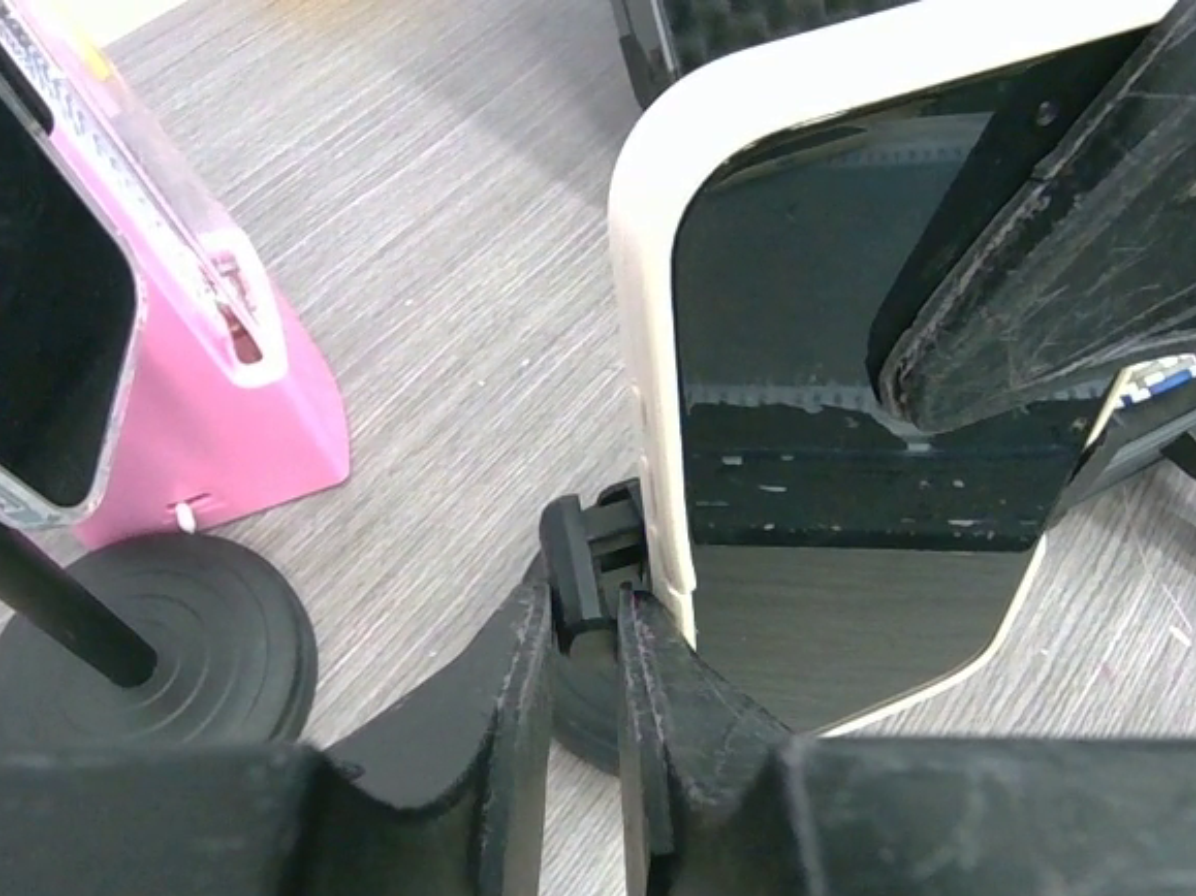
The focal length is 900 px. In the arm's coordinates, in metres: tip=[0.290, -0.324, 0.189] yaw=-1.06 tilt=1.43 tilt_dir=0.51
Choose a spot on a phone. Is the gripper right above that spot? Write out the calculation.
Phone: pixel (825, 164)
Where the gripper would land: (577, 607)
Offset right in the picture ≈ 0.026 m
Offset up in the picture ≈ 0.013 m
Picture right, in the arm's axes = (cos(yaw), sin(yaw)) = (cos(-1.06), sin(-1.06)) = (0.489, -0.872)
Picture up, in the arm's axes = (-sin(yaw), cos(yaw)) = (0.872, 0.489)
Move = offset right * picture right + offset up * picture up = 0.026 * (0.489, -0.872) + 0.013 * (0.872, 0.489) = (0.024, -0.016) m
New position = tip + move = (0.290, -0.324) + (0.024, -0.016) = (0.314, -0.340) m
Length of the move = sqrt(0.024^2 + (-0.016)^2) = 0.029 m
Lined up (within 0.02 m)? 0.029 >= 0.02, so no
